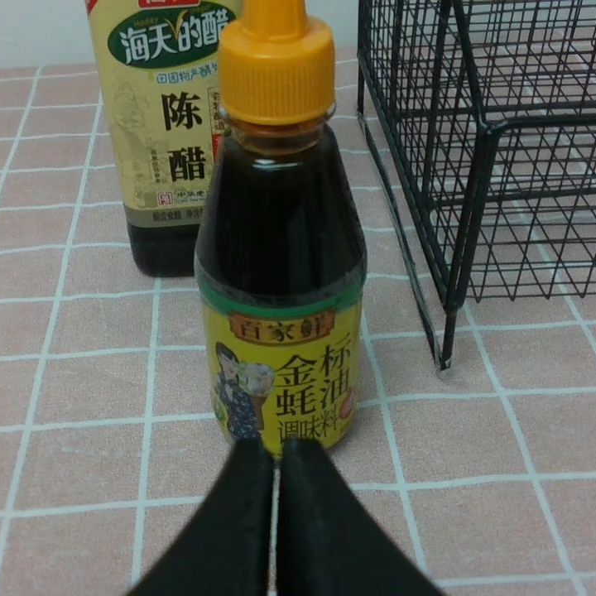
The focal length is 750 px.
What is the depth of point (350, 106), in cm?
52.6
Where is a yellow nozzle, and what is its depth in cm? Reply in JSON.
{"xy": [277, 44], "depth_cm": 19.7}
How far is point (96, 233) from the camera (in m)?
0.412
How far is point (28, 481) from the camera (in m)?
0.288
